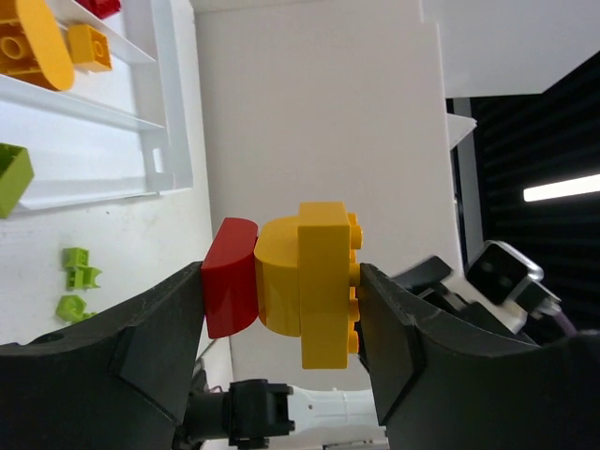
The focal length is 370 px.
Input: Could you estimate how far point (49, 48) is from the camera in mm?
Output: roughly 256 millimetres
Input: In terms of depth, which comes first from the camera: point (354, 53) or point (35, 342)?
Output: point (35, 342)
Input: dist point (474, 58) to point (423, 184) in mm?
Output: roughly 521 millimetres
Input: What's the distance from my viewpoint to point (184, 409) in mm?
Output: roughly 117 millimetres
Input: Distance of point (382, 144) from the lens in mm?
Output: roughly 818 millimetres
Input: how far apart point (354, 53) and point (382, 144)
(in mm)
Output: roughly 214 millimetres
